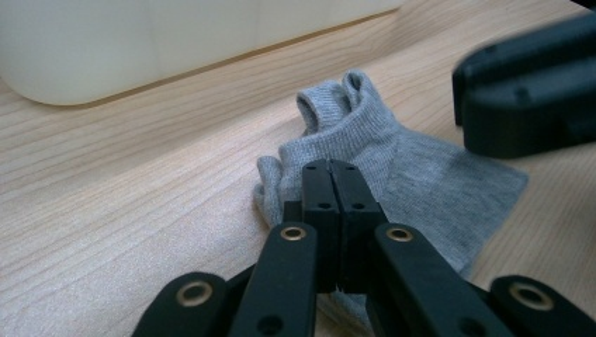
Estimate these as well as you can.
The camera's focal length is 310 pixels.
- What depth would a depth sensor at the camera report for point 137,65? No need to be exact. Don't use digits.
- one hundred thirty-eight millimetres
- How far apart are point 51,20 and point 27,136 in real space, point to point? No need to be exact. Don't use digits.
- fifty millimetres
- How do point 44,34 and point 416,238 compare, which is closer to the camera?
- point 416,238
